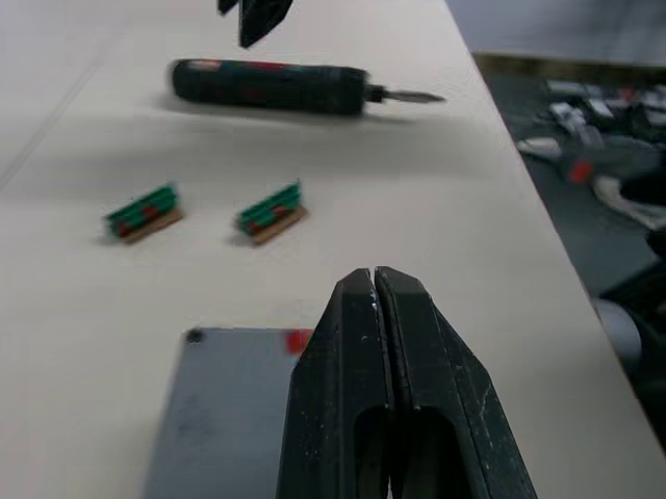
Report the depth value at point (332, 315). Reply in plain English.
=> The estimated depth of point (332, 315) from the camera is 7.2 cm.
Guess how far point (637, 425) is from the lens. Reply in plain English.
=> From the viewpoint of this photo, point (637, 425) is 17.7 cm away.
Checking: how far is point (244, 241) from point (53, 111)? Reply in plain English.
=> Point (53, 111) lies at a distance from point (244, 241) of about 22.9 cm.
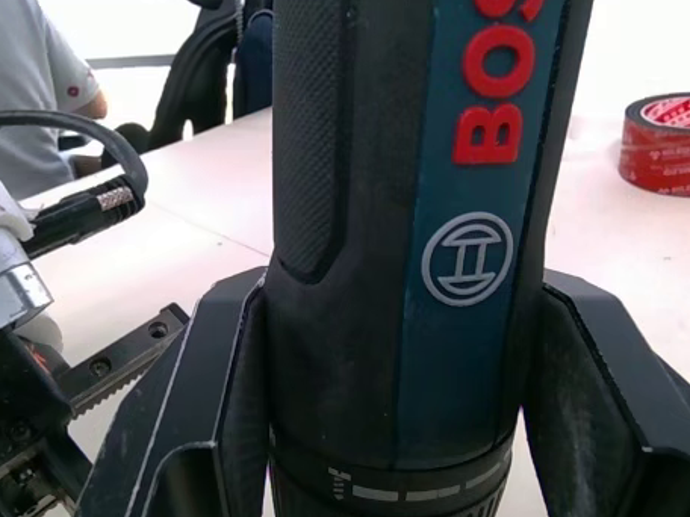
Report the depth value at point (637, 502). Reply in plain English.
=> The estimated depth of point (637, 502) from the camera is 6.1 cm.
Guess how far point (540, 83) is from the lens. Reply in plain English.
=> From the viewpoint of this photo, point (540, 83) is 6.3 cm away.
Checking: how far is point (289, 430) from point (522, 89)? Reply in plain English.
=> Point (522, 89) lies at a distance from point (289, 430) of about 5.3 cm.
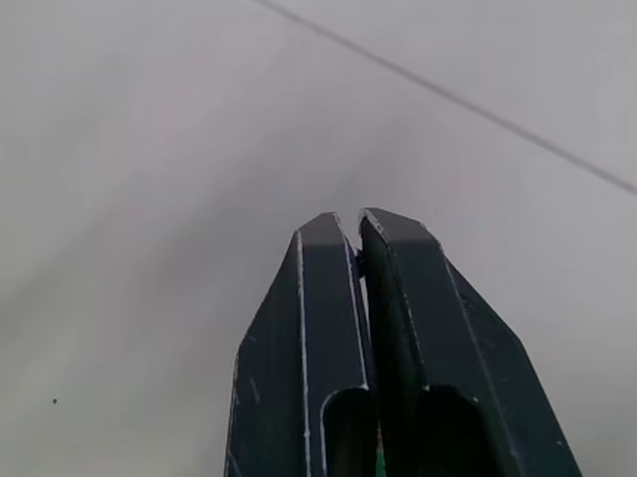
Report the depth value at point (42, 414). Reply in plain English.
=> The estimated depth of point (42, 414) from the camera is 12.9 cm.
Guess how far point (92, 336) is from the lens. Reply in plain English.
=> From the viewpoint of this photo, point (92, 336) is 14.0 cm away.
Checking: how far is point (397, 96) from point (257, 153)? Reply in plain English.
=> Point (257, 153) lies at a distance from point (397, 96) of about 5.7 cm.
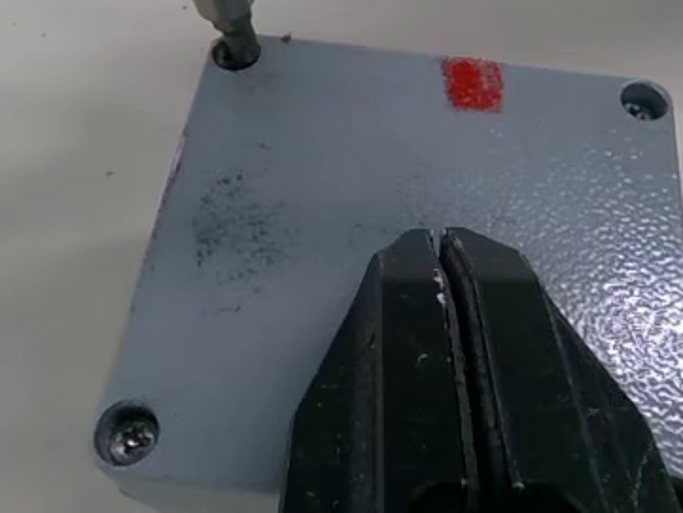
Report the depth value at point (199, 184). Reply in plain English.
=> The estimated depth of point (199, 184) from the camera is 10.3 cm.
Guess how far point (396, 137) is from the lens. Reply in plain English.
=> From the viewpoint of this photo, point (396, 137) is 10.6 cm away.
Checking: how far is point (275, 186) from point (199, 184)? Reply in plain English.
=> Point (199, 184) lies at a distance from point (275, 186) of about 1.0 cm.
